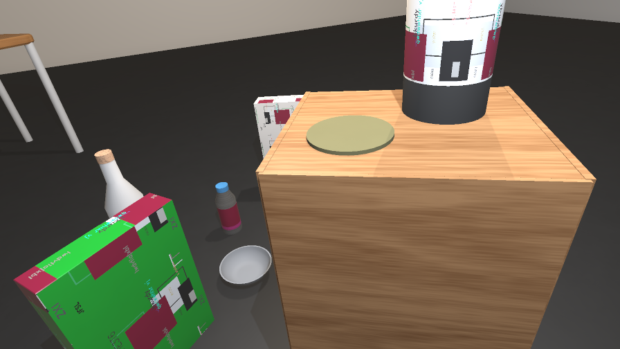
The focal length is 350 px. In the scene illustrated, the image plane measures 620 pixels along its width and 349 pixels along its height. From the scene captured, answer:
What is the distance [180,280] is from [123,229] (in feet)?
0.491

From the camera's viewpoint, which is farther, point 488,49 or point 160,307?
point 160,307

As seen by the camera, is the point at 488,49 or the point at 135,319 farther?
the point at 135,319

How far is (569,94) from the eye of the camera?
151.6 centimetres

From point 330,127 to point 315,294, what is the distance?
0.580 feet

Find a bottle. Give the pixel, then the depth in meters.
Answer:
[228, 209], 0.862 meters

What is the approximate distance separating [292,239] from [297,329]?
140mm

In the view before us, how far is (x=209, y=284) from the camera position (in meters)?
0.760

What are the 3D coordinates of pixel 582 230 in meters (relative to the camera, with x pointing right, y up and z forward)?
(0.626, -0.130, 0.801)

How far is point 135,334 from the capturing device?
1.708ft

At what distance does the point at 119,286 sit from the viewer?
1.581 ft

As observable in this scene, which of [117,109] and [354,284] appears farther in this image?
[117,109]

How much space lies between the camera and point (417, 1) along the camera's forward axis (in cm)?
31.9

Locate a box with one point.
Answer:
(123, 284)

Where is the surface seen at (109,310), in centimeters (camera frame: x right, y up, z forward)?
(-27.4, -18.6, 47.6)

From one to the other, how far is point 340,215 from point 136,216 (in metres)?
0.341

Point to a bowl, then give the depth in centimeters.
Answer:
(245, 265), 79.5 centimeters

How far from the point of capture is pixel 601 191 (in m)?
0.919

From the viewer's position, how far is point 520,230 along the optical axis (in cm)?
28.1

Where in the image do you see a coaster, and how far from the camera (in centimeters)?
(350, 135), 34.4 centimeters

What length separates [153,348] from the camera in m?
0.556
